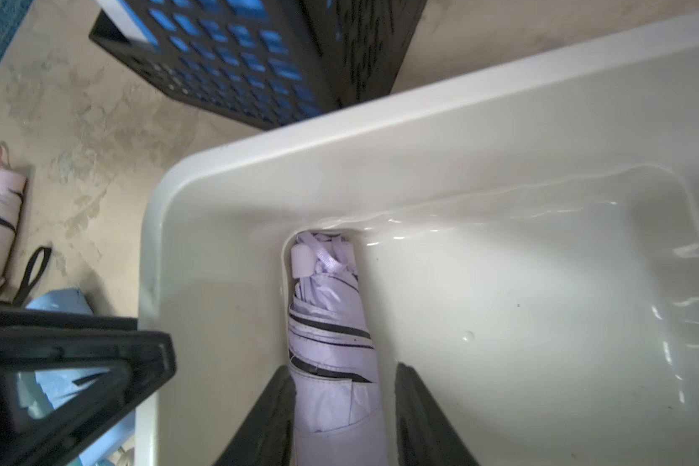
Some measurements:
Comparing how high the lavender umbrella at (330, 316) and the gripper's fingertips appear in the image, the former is higher.
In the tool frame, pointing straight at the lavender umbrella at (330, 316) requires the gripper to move down.
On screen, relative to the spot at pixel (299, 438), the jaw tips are higher.
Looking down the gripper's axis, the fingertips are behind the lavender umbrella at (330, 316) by 8.6 cm.
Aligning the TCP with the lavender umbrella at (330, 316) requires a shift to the left.
